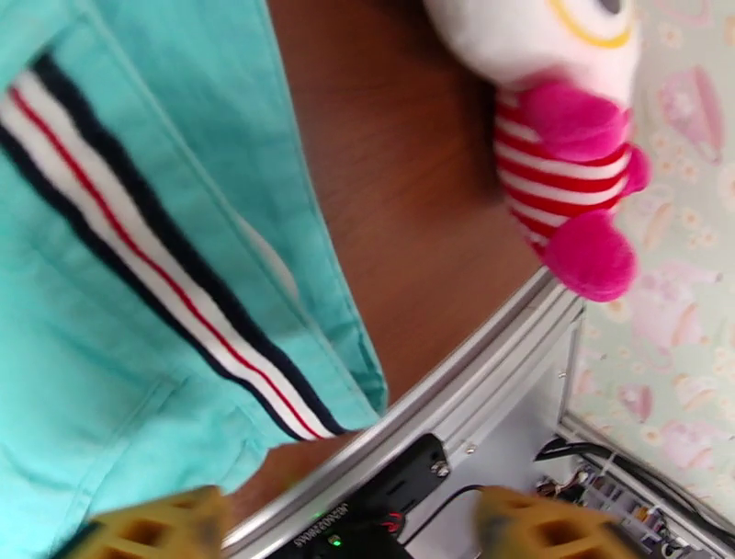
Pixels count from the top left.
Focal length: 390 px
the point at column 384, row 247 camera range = 16.1 centimeters
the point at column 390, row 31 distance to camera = 11.9 centimeters
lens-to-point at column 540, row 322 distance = 28.2 centimeters
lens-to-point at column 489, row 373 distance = 26.2 centimeters
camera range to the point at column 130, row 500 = 12.6 centimeters
